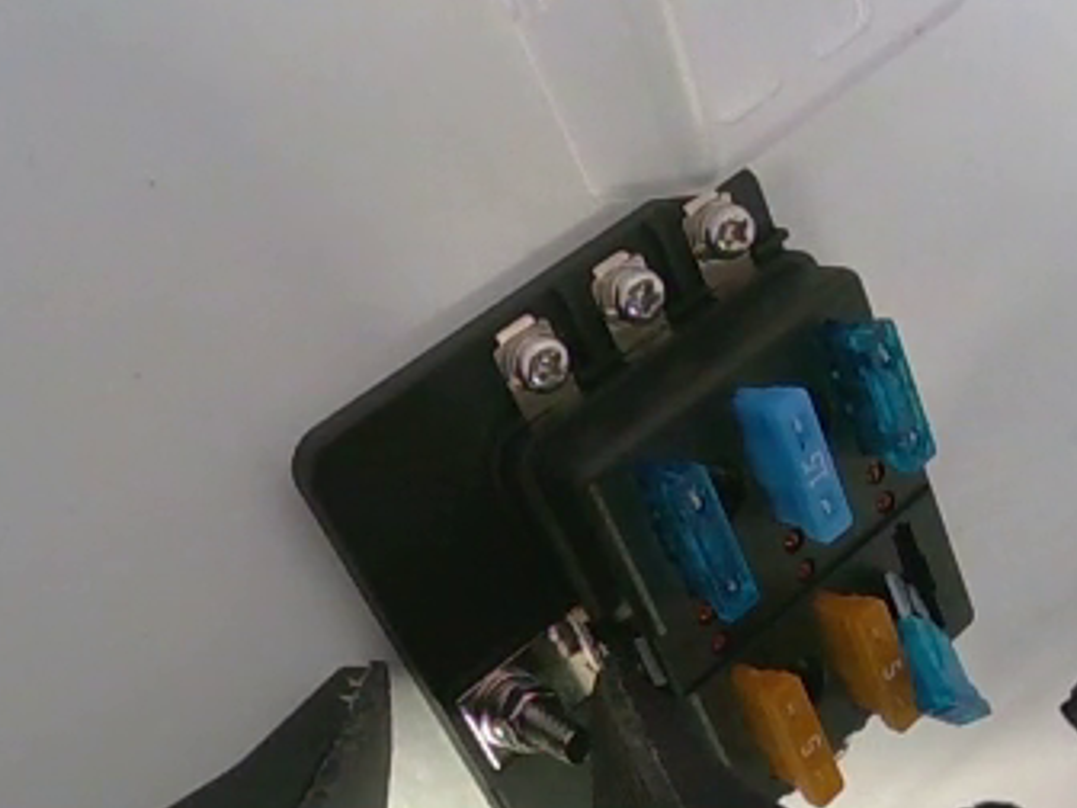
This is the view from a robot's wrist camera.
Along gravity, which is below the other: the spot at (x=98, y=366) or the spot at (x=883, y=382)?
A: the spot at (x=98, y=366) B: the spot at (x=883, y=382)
A

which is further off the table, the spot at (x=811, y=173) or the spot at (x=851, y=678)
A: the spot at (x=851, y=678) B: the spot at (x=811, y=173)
A

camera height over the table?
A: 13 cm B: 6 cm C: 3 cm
A

